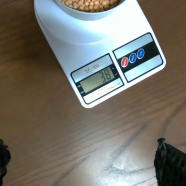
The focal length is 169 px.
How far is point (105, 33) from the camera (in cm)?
24.4
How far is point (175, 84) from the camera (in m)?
0.281
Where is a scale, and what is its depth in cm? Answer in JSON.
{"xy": [71, 42], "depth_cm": 23.5}
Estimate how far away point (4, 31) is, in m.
0.270
